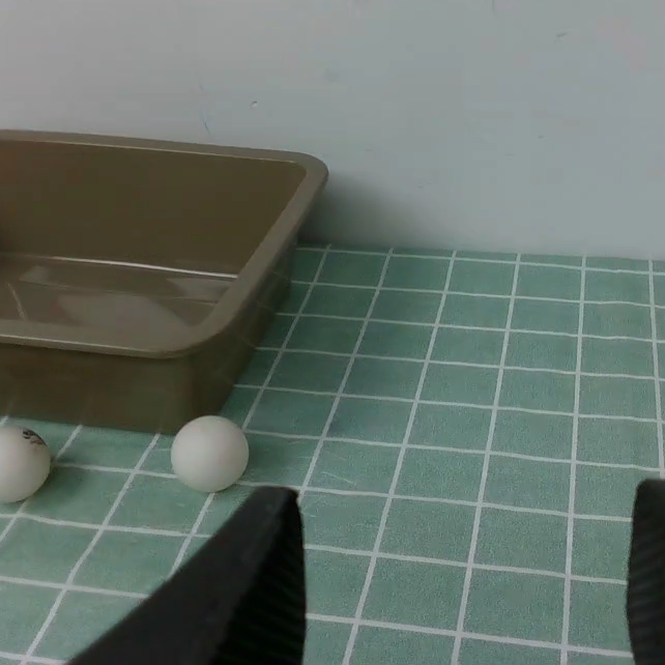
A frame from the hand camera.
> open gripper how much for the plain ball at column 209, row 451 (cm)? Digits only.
3.9
